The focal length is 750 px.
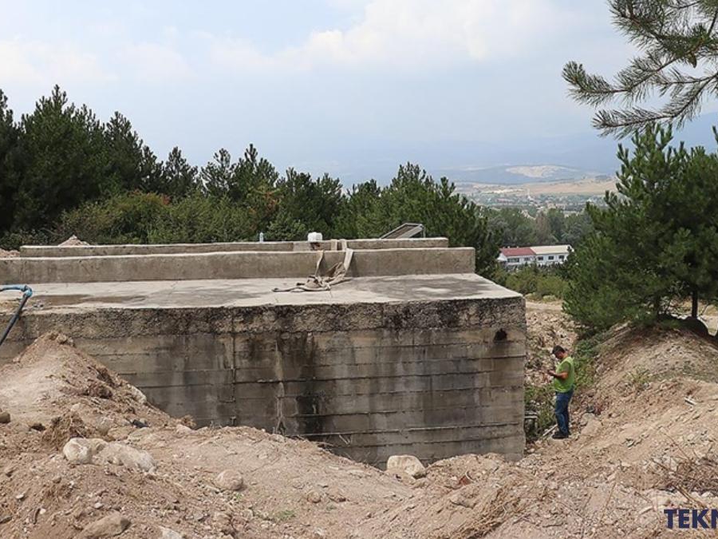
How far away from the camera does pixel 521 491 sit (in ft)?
13.6

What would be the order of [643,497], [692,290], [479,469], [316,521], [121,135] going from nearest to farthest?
1. [643,497]
2. [316,521]
3. [479,469]
4. [692,290]
5. [121,135]

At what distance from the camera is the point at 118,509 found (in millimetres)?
4359

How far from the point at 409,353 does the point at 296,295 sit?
156cm

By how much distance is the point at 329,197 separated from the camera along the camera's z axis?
3182 cm

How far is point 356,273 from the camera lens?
405 inches

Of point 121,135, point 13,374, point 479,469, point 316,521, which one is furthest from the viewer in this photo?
point 121,135

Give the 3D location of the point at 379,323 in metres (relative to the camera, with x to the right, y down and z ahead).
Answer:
(0.21, 0.57, 7.85)

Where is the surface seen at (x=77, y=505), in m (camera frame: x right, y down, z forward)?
(-1.61, 1.35, 4.36)

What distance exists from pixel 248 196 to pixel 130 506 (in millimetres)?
24112

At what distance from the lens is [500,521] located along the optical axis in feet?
13.0

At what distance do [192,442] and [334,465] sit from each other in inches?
45.6

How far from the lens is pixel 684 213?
13.5 meters

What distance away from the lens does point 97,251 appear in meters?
12.1

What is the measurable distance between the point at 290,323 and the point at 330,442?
4.38 feet

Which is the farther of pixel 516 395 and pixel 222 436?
pixel 516 395

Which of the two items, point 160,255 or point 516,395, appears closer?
point 516,395

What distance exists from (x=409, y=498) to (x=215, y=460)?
160 centimetres

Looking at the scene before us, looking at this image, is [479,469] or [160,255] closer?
[479,469]

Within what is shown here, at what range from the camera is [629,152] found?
45.6 ft

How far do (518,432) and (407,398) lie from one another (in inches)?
51.2

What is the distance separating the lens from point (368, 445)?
7.99 metres

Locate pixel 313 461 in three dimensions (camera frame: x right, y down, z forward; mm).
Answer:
(-357, 1523, 6007)
